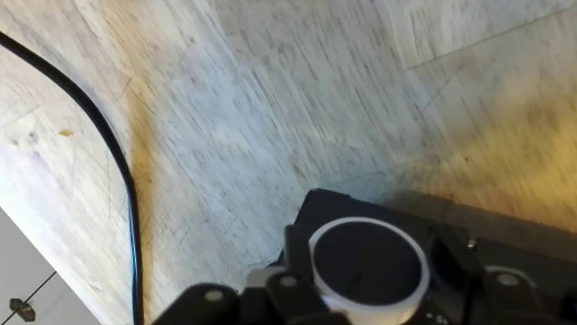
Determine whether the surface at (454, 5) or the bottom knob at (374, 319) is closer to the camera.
The bottom knob at (374, 319).
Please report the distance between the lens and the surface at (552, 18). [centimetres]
About 18.4cm.
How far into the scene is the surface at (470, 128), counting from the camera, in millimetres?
About 214mm.
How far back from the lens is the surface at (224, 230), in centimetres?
About 29.7cm.
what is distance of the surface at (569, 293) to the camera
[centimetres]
About 12.1cm.
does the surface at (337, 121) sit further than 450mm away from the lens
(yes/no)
No.
